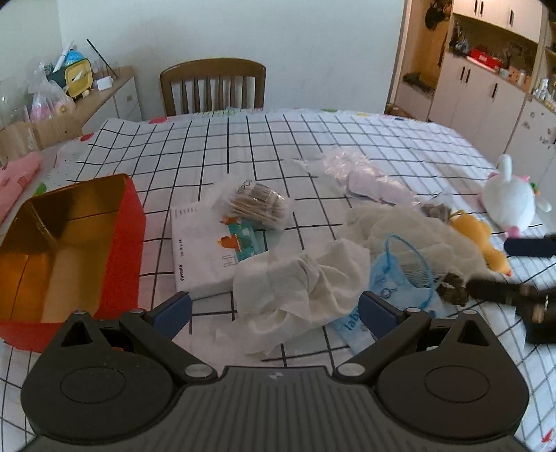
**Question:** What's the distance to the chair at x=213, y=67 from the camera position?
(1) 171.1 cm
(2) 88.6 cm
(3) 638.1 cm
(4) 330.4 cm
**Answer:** 2

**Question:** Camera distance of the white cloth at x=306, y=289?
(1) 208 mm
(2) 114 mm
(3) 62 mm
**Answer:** 1

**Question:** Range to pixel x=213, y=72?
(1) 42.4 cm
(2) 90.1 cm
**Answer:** 2

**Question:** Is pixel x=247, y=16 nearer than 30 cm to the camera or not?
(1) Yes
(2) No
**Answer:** 2

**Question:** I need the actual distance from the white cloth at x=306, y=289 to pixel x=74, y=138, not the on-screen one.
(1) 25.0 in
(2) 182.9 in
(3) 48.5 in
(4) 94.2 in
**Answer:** 1

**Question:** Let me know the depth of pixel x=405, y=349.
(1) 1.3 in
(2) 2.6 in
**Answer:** 2

